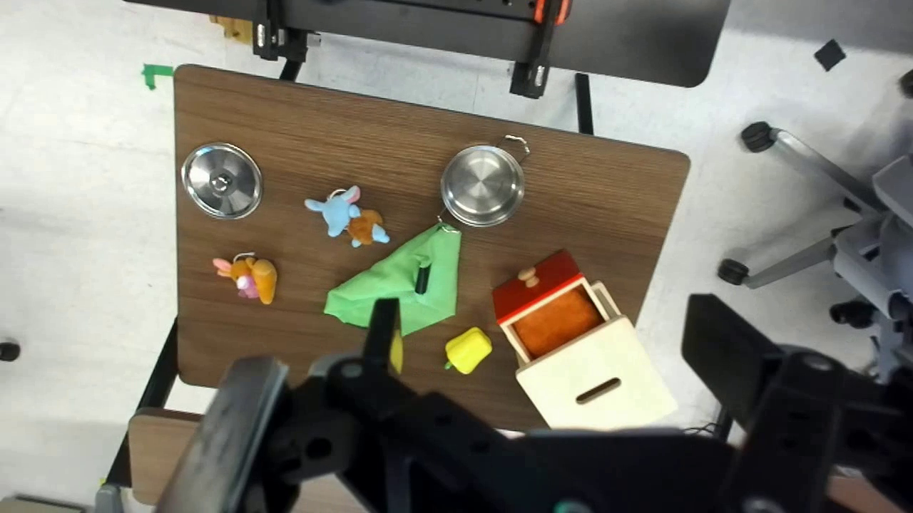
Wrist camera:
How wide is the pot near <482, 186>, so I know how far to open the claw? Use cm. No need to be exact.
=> Around 10 centimeters.
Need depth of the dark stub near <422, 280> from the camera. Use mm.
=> Around 661 millimeters.
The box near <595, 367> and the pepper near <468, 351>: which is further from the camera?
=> The pepper.
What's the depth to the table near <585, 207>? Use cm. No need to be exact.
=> Around 67 centimeters.
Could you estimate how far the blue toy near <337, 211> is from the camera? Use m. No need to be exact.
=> Around 0.64 meters.
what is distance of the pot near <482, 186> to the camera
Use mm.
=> Around 654 millimeters.
